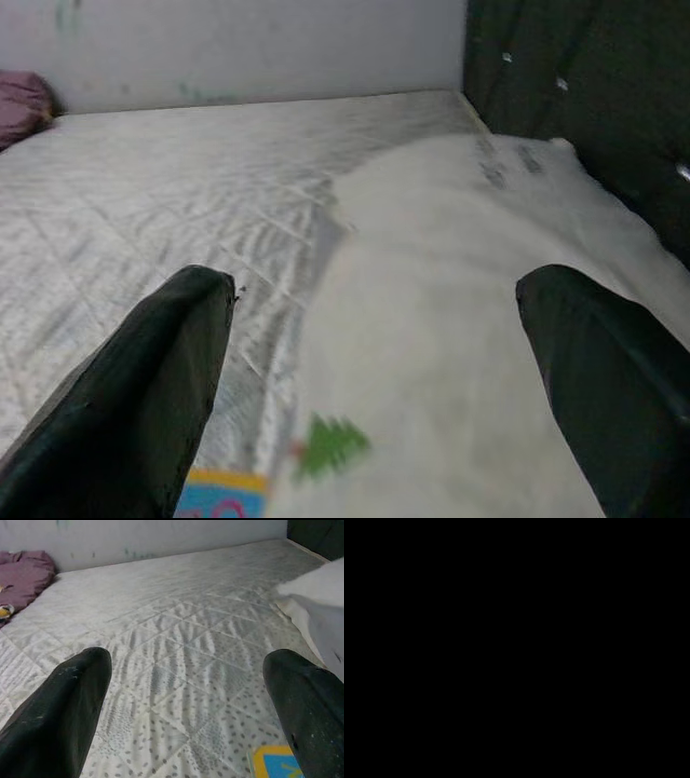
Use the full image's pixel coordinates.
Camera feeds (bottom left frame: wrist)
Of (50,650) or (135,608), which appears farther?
(135,608)

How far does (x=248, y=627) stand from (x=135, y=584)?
22.26 inches

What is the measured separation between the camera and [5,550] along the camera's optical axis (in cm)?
131.3

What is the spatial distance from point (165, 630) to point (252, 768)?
1.370 ft

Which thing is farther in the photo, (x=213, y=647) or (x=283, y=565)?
(x=283, y=565)

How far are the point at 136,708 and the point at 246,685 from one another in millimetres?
214

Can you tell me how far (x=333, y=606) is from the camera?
43.8cm

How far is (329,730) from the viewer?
0.06m

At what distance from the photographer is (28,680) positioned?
59.2 cm

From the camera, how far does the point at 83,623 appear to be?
0.80 metres

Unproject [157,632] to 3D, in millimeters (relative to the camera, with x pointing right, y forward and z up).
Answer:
(-39, 673, 45)

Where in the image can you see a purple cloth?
(8, 574)

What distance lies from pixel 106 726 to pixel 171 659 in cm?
20.7

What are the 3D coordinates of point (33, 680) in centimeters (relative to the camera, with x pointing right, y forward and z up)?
(-33.3, 58.8, -7.6)

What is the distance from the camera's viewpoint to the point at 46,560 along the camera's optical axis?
49.99 inches

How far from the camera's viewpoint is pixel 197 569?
1045 mm

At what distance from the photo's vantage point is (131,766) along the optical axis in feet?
1.22
